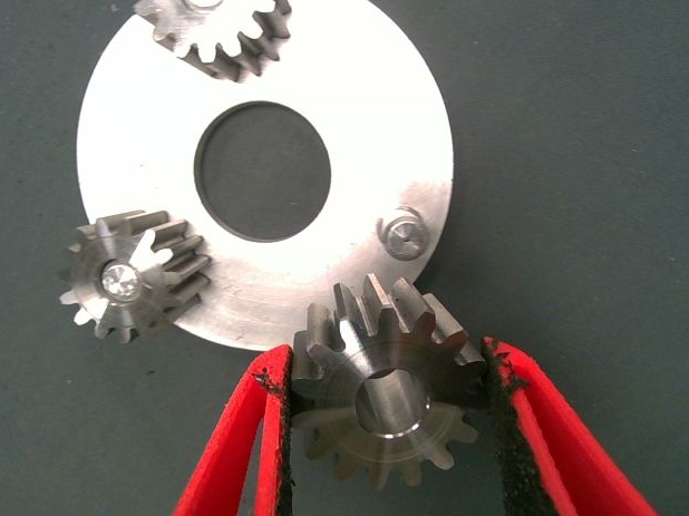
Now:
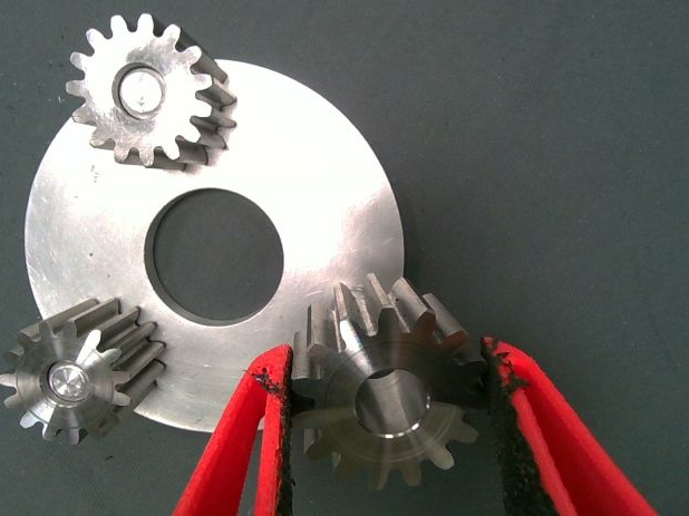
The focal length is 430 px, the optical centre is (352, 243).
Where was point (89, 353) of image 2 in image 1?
[143, 253]
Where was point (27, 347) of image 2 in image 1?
[83, 244]
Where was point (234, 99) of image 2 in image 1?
[289, 9]
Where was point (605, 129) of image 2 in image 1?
[669, 55]
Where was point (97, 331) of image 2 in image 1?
[151, 231]
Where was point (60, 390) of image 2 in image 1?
[113, 289]
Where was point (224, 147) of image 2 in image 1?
[276, 59]
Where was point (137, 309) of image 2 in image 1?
[184, 221]
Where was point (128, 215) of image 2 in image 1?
[179, 126]
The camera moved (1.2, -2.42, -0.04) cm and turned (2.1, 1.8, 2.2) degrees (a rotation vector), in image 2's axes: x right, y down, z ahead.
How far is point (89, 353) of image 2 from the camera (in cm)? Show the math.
In image 1: (143, 253)
Lens distortion: small
Without the rotation = (143, 253) rotated by (-2.1, -1.8, -2.2) degrees = (126, 278)
Shift in y = 278 - 353 = -75 px
Pixels from centre = 278 - 243 = 35 px
Depth = (focal length × move down - pixels from centre × move ahead) / shift = (430 × (-2.42) - 35 × (-0.04)) / (-75) = (-1040.6 - (-1.4)) / (-75) = -1039.2 / (-75) = 13.9 cm
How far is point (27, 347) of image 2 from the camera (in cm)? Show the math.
In image 1: (83, 244)
Lens distortion: small
Without the rotation = (83, 244) rotated by (-2.1, -1.8, -2.2) degrees = (64, 271)
Shift in y = 271 - 347 = -76 px
Pixels from centre = 271 - 243 = 28 px
Depth = (focal length × move down - pixels from centre × move ahead) / shift = (430 × (-2.42) - 28 × (-0.04)) / (-76) = (-1040.6 - (-1.12)) / (-76) = -1039.48 / (-76) = 13.7 cm
